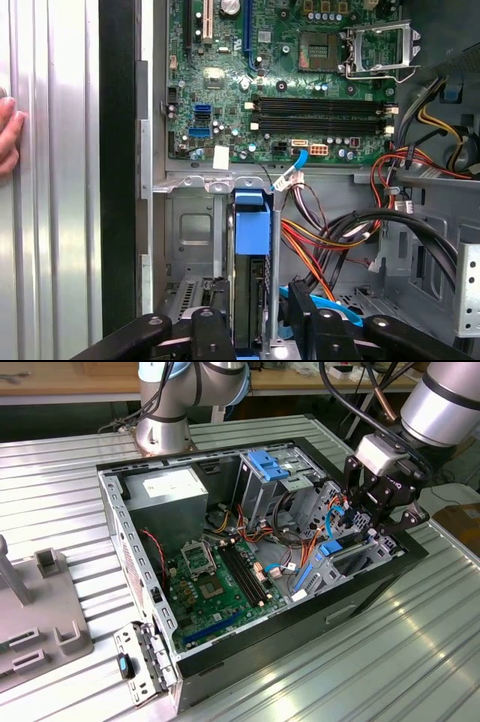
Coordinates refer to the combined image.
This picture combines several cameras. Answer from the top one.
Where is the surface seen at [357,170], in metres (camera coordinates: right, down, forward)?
(0.134, -0.016, 0.337)

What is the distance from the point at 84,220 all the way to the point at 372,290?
0.34 meters

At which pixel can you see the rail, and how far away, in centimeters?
(275, 248), 19.3 centimeters

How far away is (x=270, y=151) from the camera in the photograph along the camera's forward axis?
320 millimetres

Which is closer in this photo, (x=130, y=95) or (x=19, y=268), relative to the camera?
(x=130, y=95)

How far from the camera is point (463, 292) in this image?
0.611 feet

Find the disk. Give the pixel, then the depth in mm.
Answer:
[251, 233], 183 mm

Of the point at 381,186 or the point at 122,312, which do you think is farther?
the point at 381,186

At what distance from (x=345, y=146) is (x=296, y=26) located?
140 mm

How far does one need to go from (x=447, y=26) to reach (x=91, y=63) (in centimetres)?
35.2

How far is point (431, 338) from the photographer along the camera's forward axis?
0.314 ft

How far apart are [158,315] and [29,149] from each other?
12.47 inches

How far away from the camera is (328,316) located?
10.7 centimetres

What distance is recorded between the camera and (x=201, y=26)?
30.8 cm

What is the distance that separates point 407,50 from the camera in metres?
0.30

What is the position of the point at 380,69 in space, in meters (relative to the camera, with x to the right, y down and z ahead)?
(0.146, -0.119, 0.306)

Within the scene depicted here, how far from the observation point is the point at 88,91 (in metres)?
0.33

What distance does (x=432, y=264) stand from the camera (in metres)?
0.31

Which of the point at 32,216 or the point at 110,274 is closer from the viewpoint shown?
the point at 110,274

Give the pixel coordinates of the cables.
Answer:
[330, 240]
